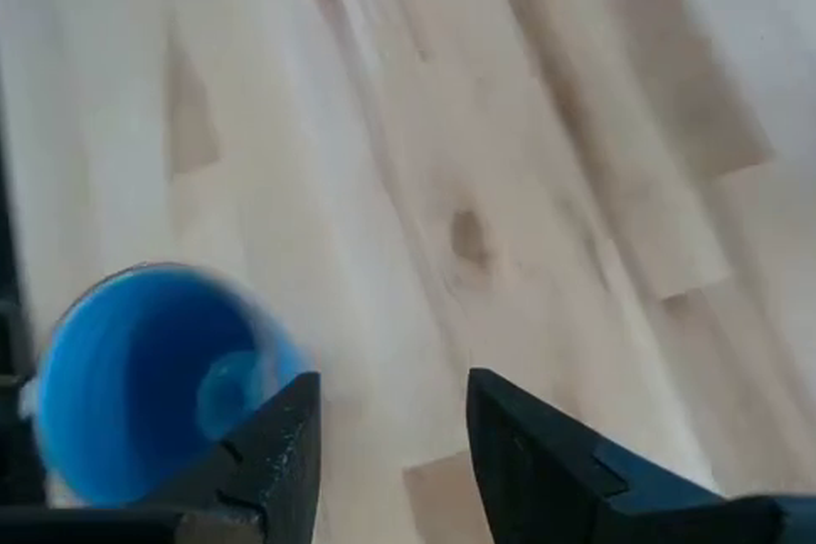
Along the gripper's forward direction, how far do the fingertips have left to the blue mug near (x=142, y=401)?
0.108 metres
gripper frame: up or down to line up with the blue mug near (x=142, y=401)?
Down
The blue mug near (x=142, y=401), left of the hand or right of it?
Left
